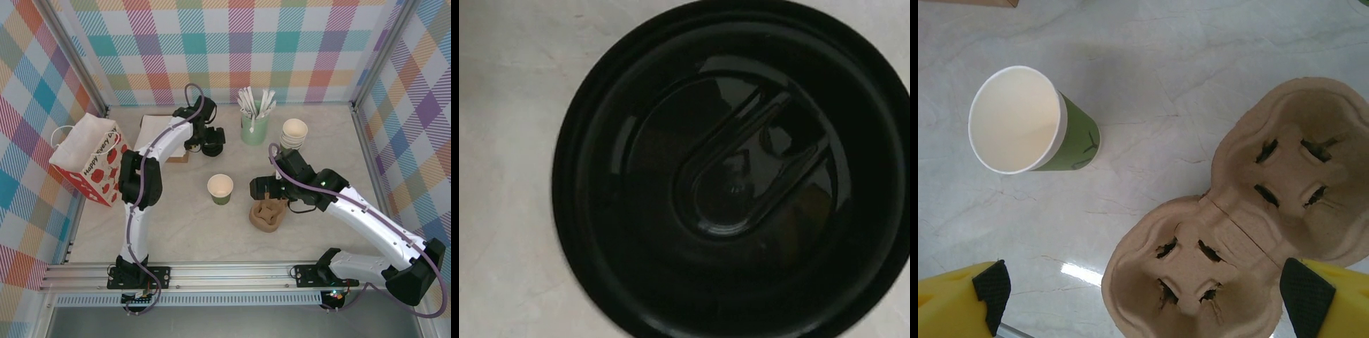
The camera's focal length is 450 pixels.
Determine the distance from the surface at x=512, y=42 to the surface at x=571, y=59.
2.1 cm
Depth reading at the surface at x=512, y=42?
16.8 cm
What's the camera's distance to the surface at x=665, y=31?
10.2 cm
what's the gap in depth from the surface at x=603, y=100 to the surface at x=571, y=59
6.2 cm
Could you check if the surface at x=888, y=157 is closer to the camera than 23 cm?
Yes
What depth would a depth sensor at the camera report for the surface at x=746, y=36?
10.4 cm
What's the distance from my viewpoint to the surface at x=816, y=280?
12.1 cm
